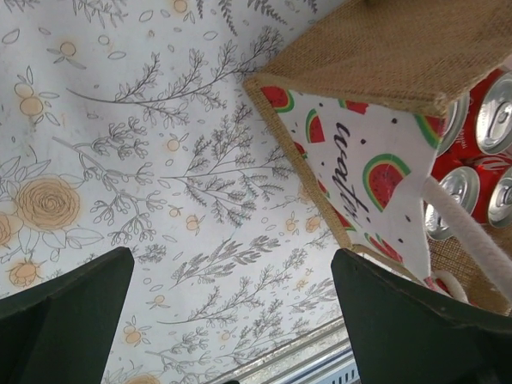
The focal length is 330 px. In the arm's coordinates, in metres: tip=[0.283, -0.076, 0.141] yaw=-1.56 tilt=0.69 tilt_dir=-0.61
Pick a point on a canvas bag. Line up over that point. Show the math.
Canvas bag: at (404, 57)
Spot straight below the gripper: (161, 185)
Gap right in the image ≈ 0.115 m
Gap up in the image ≈ 0.087 m
Image right, in the arm's axes = (cos(yaw), sin(yaw)) = (cos(-1.56), sin(-1.56)) = (0.011, -1.000)
Image up, in the arm's axes = (-sin(yaw), cos(yaw)) = (1.000, 0.011)
Move = gap right × image right + gap up × image up = 0.115 × (0.011, -1.000) + 0.087 × (1.000, 0.011) = (0.088, -0.114) m
Target = tip + move = (0.283, -0.076) + (0.088, -0.114) = (0.371, -0.190) m
Distance to move = √(0.088² + (-0.114)²) = 0.144 m
Lined up to begin with (within 0.02 m)? 0.144 ≥ 0.02, so no
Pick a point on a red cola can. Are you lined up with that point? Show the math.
Red cola can: at (493, 206)
Spot straight below the gripper: (161, 185)
Gap right in the image ≈ 0.222 m
Gap up in the image ≈ -0.012 m
Image right, in the arm's axes = (cos(yaw), sin(yaw)) = (cos(-1.56), sin(-1.56)) = (0.011, -1.000)
Image up, in the arm's axes = (-sin(yaw), cos(yaw)) = (1.000, 0.011)
Move = gap right × image right + gap up × image up = 0.222 × (0.011, -1.000) + (-0.012) × (1.000, 0.011) = (-0.010, -0.222) m
Target = tip + move = (0.283, -0.076) + (-0.010, -0.222) = (0.273, -0.298) m
Distance to move = √((-0.010)² + (-0.222)²) = 0.222 m
Lined up (within 0.02 m)? 0.222 ≥ 0.02, so no
